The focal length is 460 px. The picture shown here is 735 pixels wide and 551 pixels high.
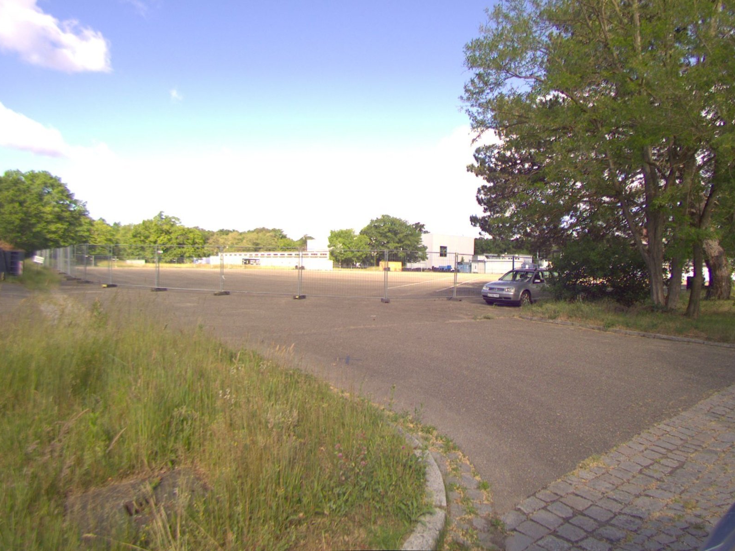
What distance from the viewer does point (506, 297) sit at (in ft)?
55.3

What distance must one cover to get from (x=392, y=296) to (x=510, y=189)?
23.9 feet

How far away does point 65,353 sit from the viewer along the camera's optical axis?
14.5 ft

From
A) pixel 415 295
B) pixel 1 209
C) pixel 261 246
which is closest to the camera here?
pixel 261 246

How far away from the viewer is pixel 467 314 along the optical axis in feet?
46.9

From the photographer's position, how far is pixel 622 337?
399 inches

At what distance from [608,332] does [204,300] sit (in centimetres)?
1275

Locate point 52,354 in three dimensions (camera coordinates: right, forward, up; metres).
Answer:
(-2.80, 4.21, -0.68)

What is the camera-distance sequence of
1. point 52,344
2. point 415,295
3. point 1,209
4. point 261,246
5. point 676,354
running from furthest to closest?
point 1,209 > point 415,295 > point 261,246 > point 676,354 > point 52,344

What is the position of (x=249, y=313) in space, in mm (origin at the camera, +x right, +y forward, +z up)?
(-3295, 12975, -1021)

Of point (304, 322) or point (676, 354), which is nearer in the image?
point (676, 354)

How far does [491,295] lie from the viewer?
17386 mm

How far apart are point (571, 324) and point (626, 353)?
170 inches

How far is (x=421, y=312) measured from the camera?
14.3 meters

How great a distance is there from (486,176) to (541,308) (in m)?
9.19

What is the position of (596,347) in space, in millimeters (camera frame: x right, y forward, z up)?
(4356, 8490, -1326)

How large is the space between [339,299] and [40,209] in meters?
80.4

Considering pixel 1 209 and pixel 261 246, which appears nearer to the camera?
pixel 261 246

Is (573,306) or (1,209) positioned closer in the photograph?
(573,306)

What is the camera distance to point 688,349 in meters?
8.63

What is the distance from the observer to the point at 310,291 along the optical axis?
2195 cm

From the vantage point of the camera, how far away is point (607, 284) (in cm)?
1417

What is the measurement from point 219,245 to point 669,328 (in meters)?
16.0
